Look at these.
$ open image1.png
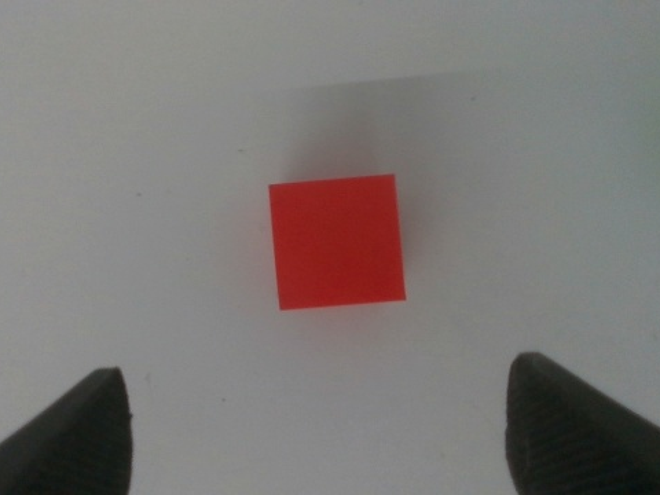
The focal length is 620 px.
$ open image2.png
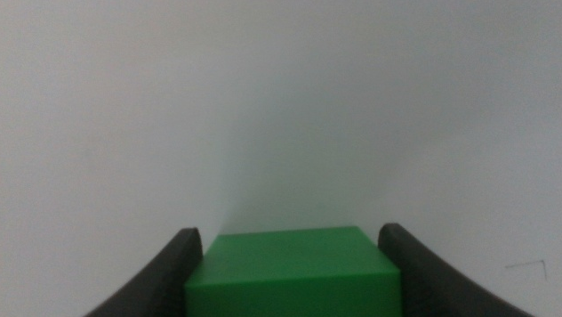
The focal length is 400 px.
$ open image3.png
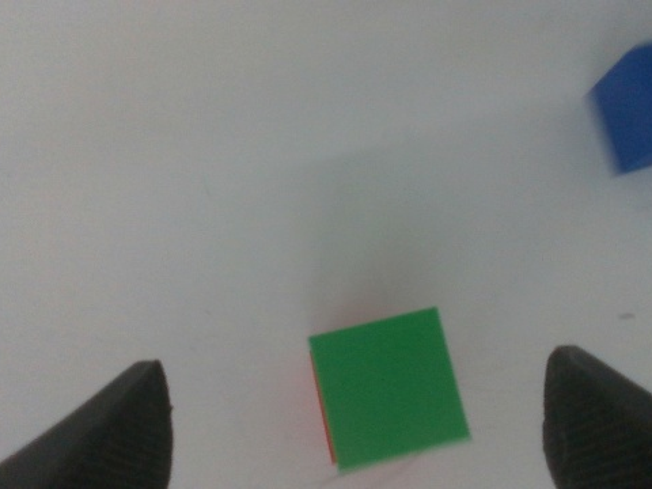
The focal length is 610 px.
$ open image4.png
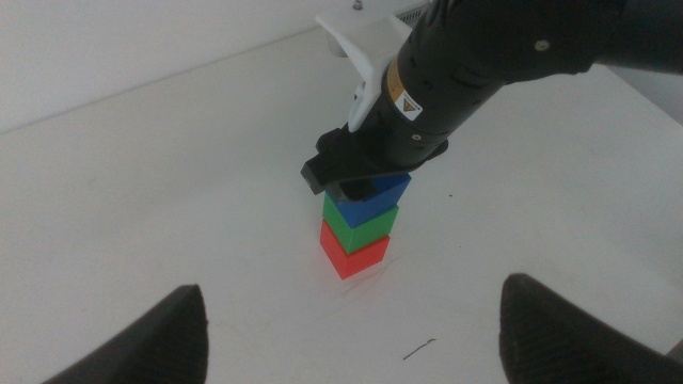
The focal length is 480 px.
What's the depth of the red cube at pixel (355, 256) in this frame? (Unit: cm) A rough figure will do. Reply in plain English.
Roughly 47cm.
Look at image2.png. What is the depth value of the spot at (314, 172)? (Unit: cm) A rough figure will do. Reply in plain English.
I'd estimate 15cm.
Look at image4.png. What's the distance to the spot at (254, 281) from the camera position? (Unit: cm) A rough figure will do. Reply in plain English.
Approximately 50cm.
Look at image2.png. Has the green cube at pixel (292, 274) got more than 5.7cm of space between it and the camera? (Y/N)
Y
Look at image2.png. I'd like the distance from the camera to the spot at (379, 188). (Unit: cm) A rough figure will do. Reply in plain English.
That's 15cm.
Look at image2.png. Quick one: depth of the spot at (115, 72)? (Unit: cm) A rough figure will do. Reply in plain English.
I'd say 15cm.
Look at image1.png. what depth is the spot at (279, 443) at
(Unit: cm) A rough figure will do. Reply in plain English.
It's 29cm away.
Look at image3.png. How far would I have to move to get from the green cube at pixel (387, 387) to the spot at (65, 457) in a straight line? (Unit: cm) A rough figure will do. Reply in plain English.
It's about 13cm.
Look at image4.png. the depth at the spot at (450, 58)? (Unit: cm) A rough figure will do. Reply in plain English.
Depth: 23cm.
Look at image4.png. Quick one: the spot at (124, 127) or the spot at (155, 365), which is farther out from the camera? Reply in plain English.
That's the spot at (124, 127).
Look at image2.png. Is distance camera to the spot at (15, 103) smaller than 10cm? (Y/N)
N
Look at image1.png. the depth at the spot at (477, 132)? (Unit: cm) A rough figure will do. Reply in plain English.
About 29cm from the camera.
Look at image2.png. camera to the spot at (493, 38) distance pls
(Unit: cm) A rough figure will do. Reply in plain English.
Roughly 15cm from the viewpoint.
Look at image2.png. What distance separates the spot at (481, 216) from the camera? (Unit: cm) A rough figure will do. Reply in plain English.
The camera is 15cm from the spot at (481, 216).
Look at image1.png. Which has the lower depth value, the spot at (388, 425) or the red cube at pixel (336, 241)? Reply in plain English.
Should be the red cube at pixel (336, 241).
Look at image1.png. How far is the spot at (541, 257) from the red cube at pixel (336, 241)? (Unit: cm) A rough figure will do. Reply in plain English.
It comes to 11cm.
